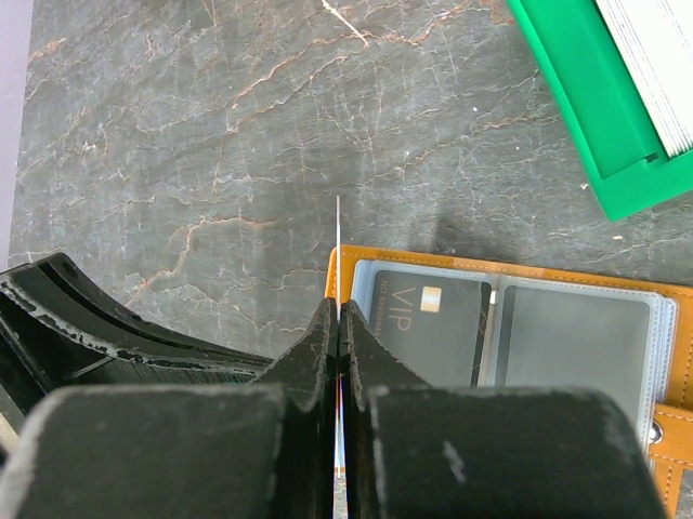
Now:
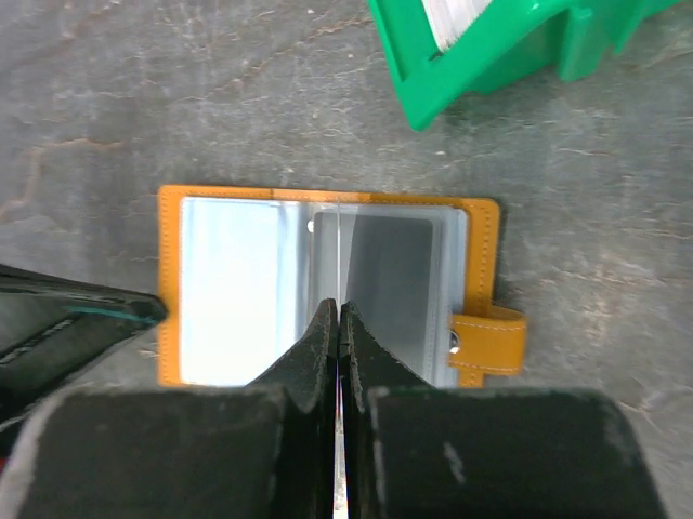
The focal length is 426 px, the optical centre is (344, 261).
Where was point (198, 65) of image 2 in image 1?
[359, 155]
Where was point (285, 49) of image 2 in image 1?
[449, 141]
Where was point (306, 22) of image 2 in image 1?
[471, 118]
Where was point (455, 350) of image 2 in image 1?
[656, 441]
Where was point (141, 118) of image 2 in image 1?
[298, 200]
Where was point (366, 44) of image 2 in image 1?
[534, 138]
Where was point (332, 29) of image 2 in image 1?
[498, 125]
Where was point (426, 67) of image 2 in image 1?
[643, 169]
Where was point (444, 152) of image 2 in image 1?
[622, 237]
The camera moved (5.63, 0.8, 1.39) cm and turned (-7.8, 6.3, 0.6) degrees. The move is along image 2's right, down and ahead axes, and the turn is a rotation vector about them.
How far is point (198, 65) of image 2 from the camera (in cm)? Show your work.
In image 1: (359, 155)
Lens distortion: small
Without the rotation = (359, 155) rotated by (7.8, -6.3, -0.6) degrees = (310, 91)
Parallax in x = 310 - 198 = 112 px
Pixels from centre = 310 - 344 = -34 px
Depth = (focal length * move right - pixels from centre * move ahead) / parallax = (426 * 5.63 - (-34) * 1.39) / 112 = (2398.38 - (-47.26)) / 112 = 2445.64 / 112 = 21.8 cm
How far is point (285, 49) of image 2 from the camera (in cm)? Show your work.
In image 1: (449, 141)
Lens distortion: small
Without the rotation = (449, 141) rotated by (7.8, -6.3, -0.6) degrees = (403, 78)
Parallax in x = 403 - 285 = 118 px
Pixels from centre = 403 - 344 = 59 px
Depth = (focal length * move right - pixels from centre * move ahead) / parallax = (426 * 5.63 - 59 * 1.39) / 118 = (2398.38 - 82.01) / 118 = 2316.37 / 118 = 19.6 cm
